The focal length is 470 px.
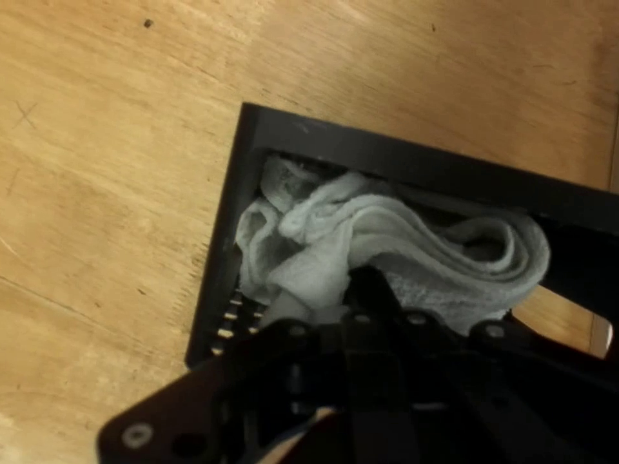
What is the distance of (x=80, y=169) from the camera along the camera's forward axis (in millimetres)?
254

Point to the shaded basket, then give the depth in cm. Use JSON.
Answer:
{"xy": [411, 165], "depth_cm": 12.7}

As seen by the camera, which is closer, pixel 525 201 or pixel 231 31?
pixel 525 201

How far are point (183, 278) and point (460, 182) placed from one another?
18.0cm

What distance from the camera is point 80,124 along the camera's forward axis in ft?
0.821

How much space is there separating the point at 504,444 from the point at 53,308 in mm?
258

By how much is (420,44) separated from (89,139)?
184 mm

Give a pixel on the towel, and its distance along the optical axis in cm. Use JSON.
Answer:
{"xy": [378, 225], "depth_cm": 16.3}

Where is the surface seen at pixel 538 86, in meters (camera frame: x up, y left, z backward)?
(0.076, -0.119, -0.258)

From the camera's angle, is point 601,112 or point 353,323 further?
point 601,112

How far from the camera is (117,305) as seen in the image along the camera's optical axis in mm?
265

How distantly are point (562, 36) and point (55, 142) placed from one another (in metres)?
0.274

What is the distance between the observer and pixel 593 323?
0.907 ft

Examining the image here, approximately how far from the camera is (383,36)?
251mm

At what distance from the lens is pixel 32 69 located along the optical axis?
245mm

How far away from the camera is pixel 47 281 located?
0.859ft

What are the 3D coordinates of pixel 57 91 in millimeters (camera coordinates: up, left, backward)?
(76, 136, -247)

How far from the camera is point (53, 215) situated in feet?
0.842
